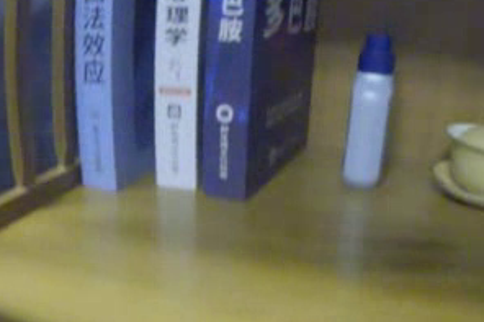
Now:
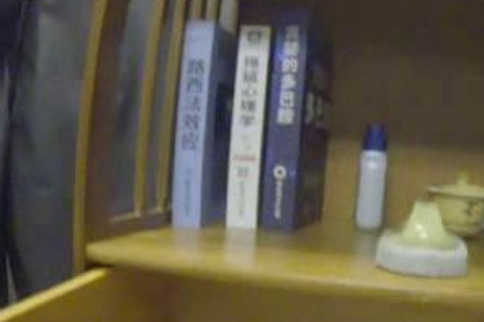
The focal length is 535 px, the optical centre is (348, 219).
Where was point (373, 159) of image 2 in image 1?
[372, 86]
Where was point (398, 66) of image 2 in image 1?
out of view
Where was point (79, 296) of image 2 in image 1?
out of view
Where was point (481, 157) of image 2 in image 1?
out of view
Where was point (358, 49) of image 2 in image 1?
out of view
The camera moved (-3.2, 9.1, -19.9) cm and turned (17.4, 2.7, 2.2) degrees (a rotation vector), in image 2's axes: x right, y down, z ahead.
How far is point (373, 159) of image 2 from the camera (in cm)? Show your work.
Match in image 1: (372, 86)
Lens distortion: too large to triangulate
Depth ≈ 62.4 cm
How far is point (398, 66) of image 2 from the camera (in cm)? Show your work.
Match in image 1: out of view, so can't triangulate
Depth ≈ 70.5 cm
